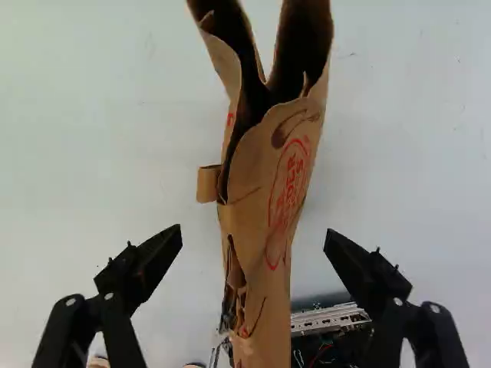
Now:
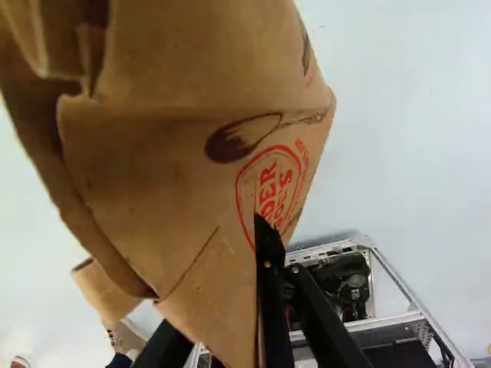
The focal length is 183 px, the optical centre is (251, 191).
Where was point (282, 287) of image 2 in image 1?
on the gripper
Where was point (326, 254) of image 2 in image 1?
[350, 318]
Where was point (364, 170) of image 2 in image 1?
[396, 219]
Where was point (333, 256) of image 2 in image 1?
[359, 323]
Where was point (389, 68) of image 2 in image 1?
[433, 104]
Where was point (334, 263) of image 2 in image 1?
[358, 330]
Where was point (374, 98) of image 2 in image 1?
[412, 138]
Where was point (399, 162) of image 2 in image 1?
[438, 211]
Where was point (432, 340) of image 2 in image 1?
out of view
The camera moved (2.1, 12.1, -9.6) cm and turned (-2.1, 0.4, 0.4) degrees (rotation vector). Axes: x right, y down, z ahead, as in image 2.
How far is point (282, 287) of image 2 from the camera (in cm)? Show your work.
Same point in image 1: it moves with the camera, so can't triangulate
Estimated depth ≈ 11.7 cm
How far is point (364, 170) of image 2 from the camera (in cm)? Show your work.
Same point in image 1: (396, 219)
Lens distortion: small
With the camera's turn undone = (396, 219) rotated by (2.1, -0.4, -0.4) degrees = (393, 211)
Disparity in y = 211 - 170 = 41 px
Pixels from centre = 211 - 191 = 20 px
Depth = (focal length * move down - pixels from centre * move ahead) / disparity = (183 * 12.1 - 20 * (-9.6)) / 41 = (2214.3 - (-192)) / 41 = 2406.3 / 41 = 58.7 cm
